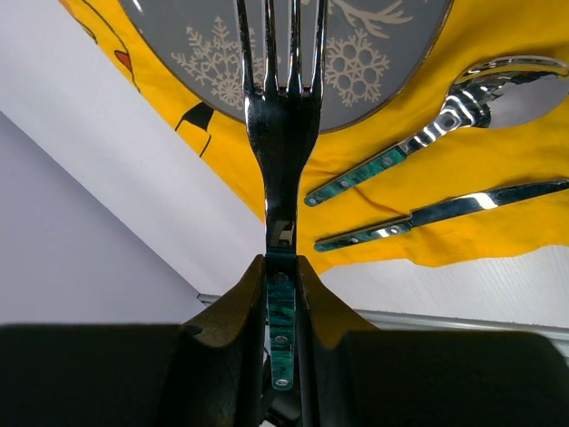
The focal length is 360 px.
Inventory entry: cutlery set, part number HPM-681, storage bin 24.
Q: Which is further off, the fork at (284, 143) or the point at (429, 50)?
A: From the camera's viewpoint, the farther of the fork at (284, 143) and the point at (429, 50) is the point at (429, 50).
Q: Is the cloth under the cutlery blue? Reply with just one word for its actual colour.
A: Yellow
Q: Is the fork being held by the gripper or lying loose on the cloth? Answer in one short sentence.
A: The fork is held between the gripper's black fingers.
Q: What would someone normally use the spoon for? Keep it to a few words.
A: Scooping and eating food
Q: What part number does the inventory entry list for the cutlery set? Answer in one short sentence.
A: The part number listed is HPM-681.
